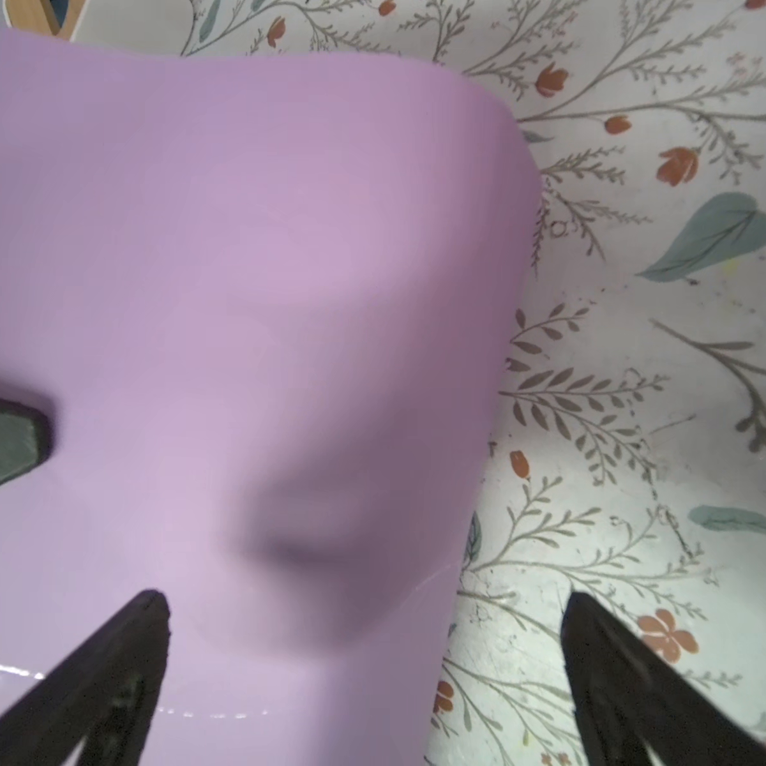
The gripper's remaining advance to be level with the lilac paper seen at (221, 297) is 5 cm.
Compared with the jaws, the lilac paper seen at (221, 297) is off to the left.
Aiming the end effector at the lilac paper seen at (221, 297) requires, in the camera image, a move up.
